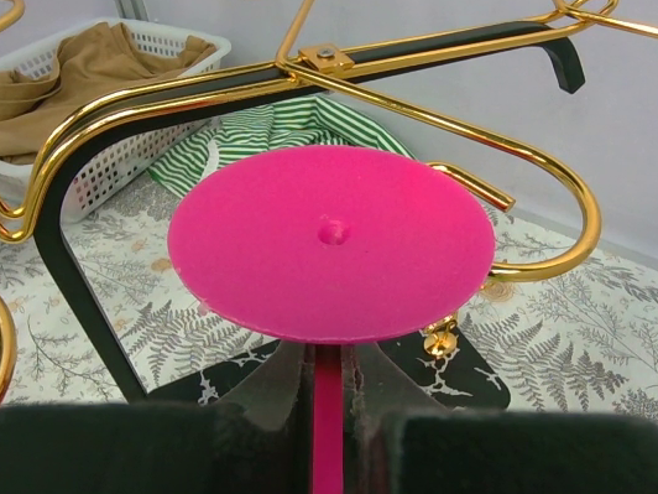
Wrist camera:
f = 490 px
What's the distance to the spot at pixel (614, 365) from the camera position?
40.5 centimetres
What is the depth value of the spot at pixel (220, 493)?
4.6 centimetres
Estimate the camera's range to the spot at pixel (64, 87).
66.9 centimetres
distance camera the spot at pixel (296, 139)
63.2 centimetres
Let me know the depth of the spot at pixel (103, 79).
69.6 centimetres
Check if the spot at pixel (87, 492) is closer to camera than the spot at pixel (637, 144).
yes
